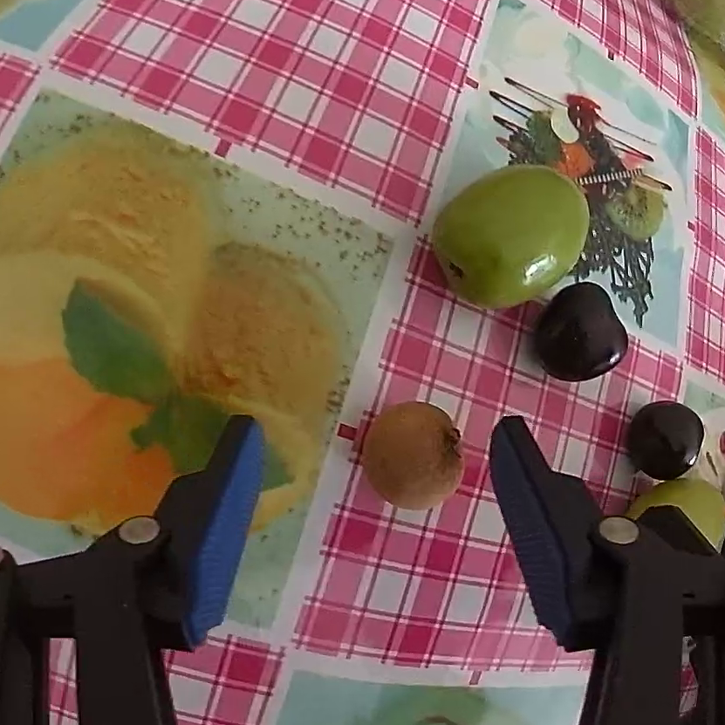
With pixel rows counted downward from the top edge, which has the larger row number, the green fruit at pixel <513, 233> or the small brown fruit at pixel <411, 457>?
The small brown fruit.
Within the frame, could more equal-width items be lined up side by side to the right of the green fruit at pixel <513, 233> than to its left?
No.
